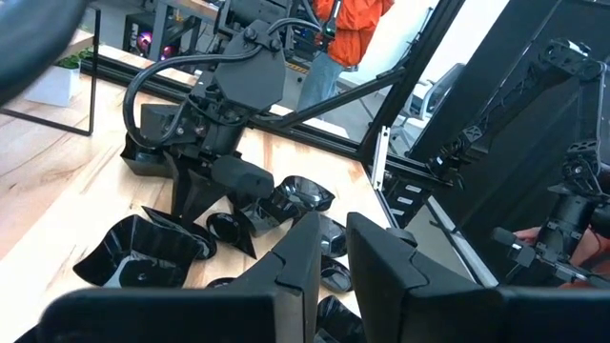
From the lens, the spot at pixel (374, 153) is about 753 mm away.
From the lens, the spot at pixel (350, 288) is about 414 mm away.
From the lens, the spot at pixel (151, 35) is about 2285 mm away.
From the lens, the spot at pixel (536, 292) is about 36 mm away.
